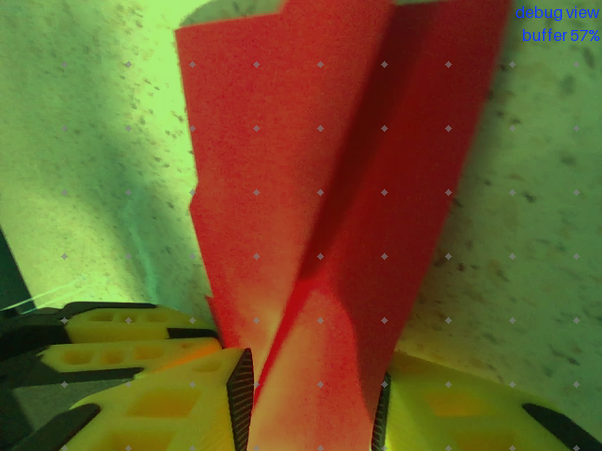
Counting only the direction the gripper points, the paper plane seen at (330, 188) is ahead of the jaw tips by 1 centimeter.
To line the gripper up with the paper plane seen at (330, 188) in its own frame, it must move 4 centimeters up.
